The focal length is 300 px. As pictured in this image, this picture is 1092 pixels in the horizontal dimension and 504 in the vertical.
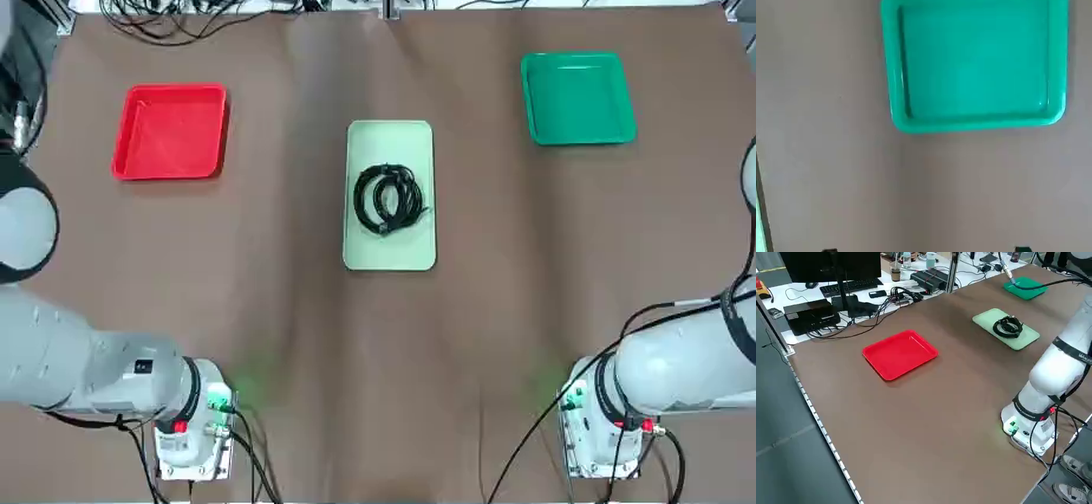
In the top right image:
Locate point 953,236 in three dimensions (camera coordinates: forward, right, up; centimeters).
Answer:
(63.8, 6.4, -24.3)

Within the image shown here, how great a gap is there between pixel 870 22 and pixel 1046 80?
35.6 cm

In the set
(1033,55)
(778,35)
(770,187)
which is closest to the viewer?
(1033,55)

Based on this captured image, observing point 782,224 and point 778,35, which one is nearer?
point 778,35

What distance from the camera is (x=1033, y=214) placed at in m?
0.614

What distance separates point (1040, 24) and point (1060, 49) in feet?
0.200

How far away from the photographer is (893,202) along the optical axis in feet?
2.092

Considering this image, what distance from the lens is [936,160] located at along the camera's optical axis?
61.4 centimetres

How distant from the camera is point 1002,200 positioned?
2.020ft

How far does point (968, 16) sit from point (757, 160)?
523 millimetres

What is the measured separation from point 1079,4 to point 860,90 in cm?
44.3

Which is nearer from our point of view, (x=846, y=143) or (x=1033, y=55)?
(x=1033, y=55)

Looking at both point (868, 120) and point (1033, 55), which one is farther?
point (868, 120)

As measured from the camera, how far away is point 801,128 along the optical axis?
0.629 m

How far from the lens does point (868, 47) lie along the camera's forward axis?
590 mm

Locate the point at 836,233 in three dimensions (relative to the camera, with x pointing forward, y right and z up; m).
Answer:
(0.661, -0.194, -0.239)

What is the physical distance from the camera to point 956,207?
24.69 inches

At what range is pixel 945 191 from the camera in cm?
62.3

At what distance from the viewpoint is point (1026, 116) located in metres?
0.574

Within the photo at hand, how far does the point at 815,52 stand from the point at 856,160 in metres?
0.228

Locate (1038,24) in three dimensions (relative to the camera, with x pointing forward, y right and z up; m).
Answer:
(0.554, 0.215, 0.189)

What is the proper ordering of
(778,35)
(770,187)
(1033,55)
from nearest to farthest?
(1033,55)
(778,35)
(770,187)

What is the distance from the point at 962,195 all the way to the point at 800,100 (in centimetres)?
38.4
